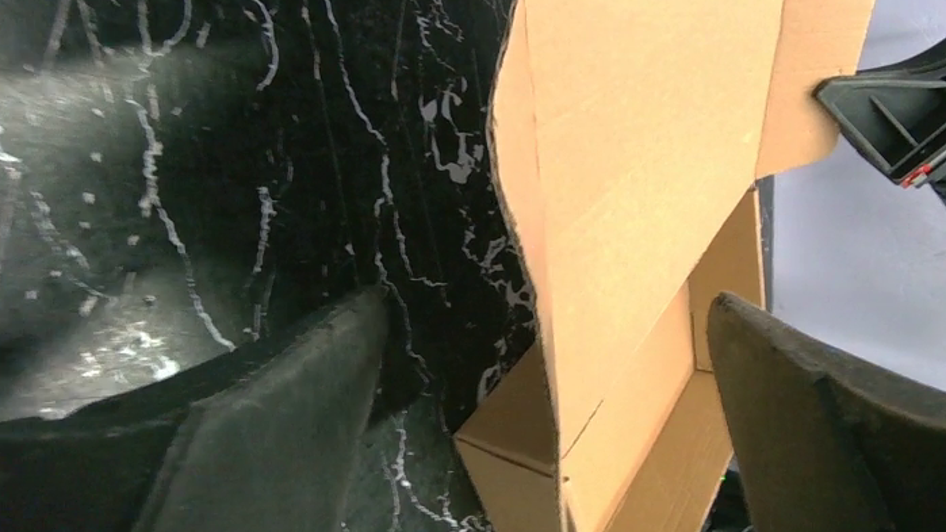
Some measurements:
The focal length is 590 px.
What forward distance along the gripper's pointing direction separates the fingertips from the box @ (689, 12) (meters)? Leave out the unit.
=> 0.117
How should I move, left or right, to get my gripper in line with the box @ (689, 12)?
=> right
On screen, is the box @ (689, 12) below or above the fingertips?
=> above
